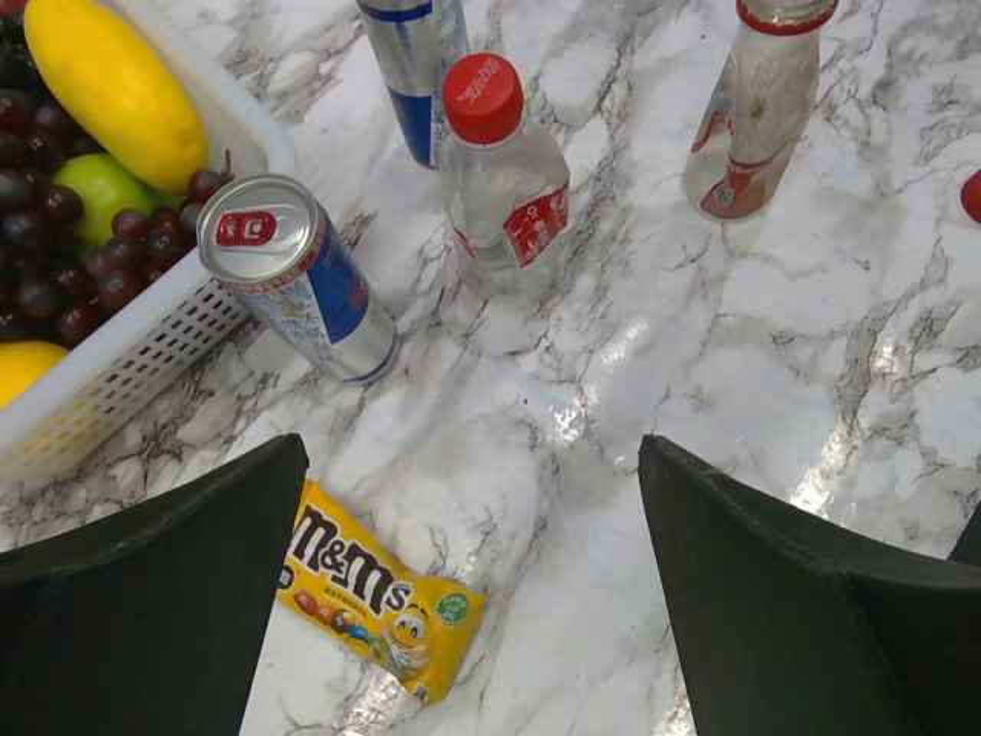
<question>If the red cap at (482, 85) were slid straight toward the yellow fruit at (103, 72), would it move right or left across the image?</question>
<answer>left</answer>
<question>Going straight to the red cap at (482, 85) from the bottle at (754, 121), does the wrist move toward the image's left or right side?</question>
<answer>left</answer>
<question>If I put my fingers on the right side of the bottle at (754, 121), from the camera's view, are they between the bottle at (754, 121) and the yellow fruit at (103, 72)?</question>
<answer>no</answer>
